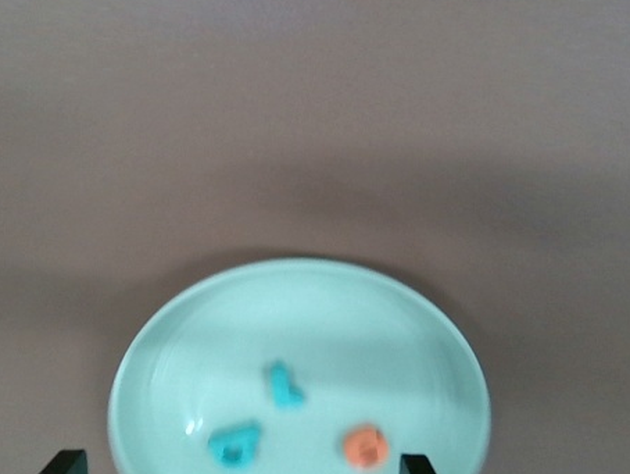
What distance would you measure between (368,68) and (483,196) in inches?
3.31

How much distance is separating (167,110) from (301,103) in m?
0.063

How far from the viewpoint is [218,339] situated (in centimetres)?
28.2

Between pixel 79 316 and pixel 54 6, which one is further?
pixel 79 316

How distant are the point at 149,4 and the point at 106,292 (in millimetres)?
143

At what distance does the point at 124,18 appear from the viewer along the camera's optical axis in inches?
9.45

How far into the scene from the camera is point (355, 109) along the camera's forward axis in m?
0.256

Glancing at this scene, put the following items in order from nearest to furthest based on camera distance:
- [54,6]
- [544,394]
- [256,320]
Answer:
[54,6] → [256,320] → [544,394]

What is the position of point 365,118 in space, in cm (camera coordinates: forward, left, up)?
(25.7, -2.3, 5.5)

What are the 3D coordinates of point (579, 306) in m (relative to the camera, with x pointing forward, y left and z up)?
(0.291, -0.140, -0.037)

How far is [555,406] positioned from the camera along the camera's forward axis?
310 millimetres

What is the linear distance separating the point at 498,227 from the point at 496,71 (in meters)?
0.075

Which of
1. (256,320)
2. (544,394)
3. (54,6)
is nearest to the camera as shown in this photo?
(54,6)

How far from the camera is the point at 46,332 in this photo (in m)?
0.285

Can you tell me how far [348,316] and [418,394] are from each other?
0.205 ft

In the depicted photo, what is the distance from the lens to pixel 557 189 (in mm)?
272

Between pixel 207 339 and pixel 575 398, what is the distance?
0.692 feet

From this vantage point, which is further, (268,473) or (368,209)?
(268,473)

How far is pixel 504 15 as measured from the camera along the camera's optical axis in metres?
0.247

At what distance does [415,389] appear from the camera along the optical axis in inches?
11.65

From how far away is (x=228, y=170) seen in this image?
0.262 m

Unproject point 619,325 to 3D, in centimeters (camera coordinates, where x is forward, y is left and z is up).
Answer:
(29.6, -16.4, -4.8)

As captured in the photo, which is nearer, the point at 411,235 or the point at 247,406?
the point at 411,235
